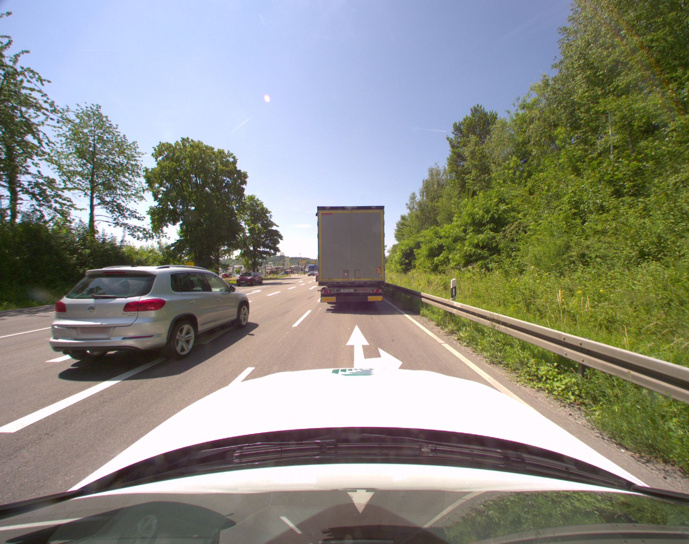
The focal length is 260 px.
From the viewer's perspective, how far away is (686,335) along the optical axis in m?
4.20

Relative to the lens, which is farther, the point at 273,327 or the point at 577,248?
the point at 577,248

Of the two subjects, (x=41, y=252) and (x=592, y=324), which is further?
(x=41, y=252)

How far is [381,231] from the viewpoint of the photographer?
386 inches

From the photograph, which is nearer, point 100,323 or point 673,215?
point 100,323

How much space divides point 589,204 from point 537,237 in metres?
1.92

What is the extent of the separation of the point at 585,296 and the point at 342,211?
7668 mm

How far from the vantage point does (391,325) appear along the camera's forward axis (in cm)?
718

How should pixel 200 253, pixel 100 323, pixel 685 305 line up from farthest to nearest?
pixel 200 253 > pixel 685 305 > pixel 100 323

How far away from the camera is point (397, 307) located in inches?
419

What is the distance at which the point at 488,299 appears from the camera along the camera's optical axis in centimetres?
998

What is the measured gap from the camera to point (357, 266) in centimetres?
988

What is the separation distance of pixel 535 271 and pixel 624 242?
2306 mm

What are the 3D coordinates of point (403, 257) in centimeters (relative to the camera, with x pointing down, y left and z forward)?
(-146, -615, 2920)

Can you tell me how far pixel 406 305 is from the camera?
34.5 feet

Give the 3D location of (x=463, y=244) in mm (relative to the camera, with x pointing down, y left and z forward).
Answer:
(-1581, -7105, 15961)

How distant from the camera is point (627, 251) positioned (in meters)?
7.11

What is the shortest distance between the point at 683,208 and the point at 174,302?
11.4 metres

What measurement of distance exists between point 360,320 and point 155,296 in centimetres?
531

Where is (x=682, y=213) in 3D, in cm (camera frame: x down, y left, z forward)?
(-137, -817, 632)

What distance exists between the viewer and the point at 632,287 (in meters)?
5.70

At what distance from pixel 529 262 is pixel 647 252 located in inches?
130

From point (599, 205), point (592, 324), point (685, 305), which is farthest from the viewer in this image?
point (599, 205)
